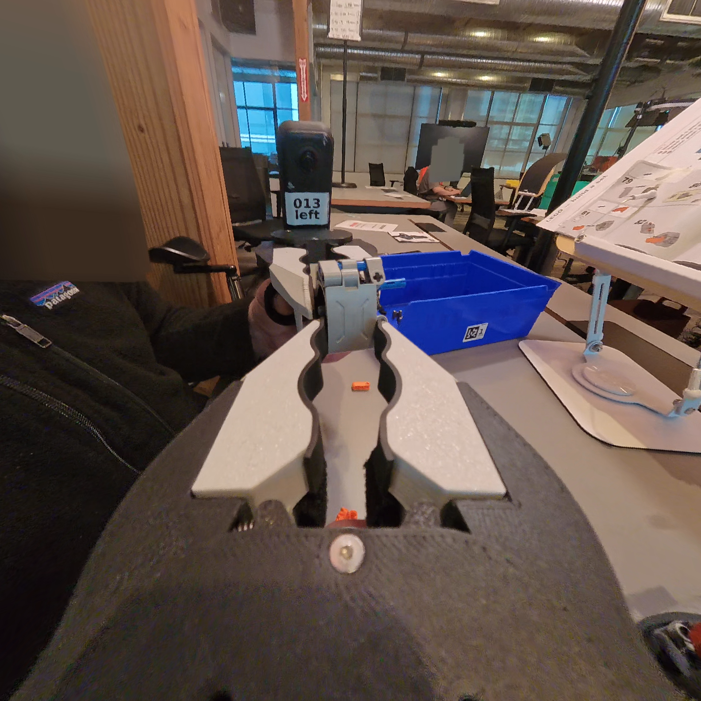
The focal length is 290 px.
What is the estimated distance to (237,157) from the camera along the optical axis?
7.509ft

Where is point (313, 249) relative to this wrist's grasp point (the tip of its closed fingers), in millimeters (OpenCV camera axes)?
(-32, -70, 94)

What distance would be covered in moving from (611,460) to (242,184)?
2744 millimetres

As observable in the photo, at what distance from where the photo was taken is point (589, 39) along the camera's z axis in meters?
4.513

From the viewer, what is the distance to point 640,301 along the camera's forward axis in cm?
207.8

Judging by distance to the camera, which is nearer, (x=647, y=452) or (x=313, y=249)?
(x=313, y=249)

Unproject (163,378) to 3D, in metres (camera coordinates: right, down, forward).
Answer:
(-0.195, 0.029, 0.306)

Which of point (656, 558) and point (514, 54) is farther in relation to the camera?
point (514, 54)

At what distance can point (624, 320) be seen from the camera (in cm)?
60.3

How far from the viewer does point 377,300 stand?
139 mm

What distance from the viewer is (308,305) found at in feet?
0.516

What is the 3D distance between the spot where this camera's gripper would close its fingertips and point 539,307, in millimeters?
455

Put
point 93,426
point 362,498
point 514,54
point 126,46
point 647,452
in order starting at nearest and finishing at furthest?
1. point 93,426
2. point 362,498
3. point 647,452
4. point 126,46
5. point 514,54

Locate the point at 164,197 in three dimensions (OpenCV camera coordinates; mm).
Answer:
(-365, -300, 577)

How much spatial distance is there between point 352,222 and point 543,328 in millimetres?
1181

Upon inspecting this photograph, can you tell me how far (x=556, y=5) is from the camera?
3.417 meters

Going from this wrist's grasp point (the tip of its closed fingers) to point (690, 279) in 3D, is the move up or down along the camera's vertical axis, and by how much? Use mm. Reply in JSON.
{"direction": "up", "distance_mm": 50}

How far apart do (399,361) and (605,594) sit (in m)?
0.070

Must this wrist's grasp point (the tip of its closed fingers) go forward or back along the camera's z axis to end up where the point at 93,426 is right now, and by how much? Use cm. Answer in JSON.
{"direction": "forward", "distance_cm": 6.1}

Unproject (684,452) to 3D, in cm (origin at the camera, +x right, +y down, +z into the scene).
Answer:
(36.4, 11.1, 32.0)

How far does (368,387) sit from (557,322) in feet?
1.457

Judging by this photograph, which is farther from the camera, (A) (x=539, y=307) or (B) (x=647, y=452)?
(A) (x=539, y=307)

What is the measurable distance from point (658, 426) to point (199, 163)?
2.715 ft

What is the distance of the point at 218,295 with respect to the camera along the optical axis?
2.256 ft

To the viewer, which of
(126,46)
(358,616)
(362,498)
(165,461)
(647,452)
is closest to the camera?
(358,616)

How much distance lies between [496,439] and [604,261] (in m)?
0.422

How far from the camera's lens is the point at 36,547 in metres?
0.167
